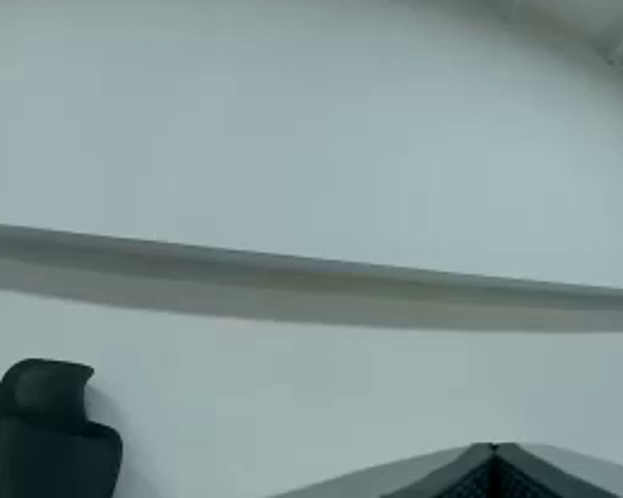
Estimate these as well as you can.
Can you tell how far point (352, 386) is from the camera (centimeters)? 111.2
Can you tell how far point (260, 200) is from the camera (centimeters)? 115.5
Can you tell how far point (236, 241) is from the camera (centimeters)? 110.3
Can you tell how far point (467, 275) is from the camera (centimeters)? 109.6
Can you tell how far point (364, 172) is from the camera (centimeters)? 120.6
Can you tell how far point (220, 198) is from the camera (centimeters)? 115.5
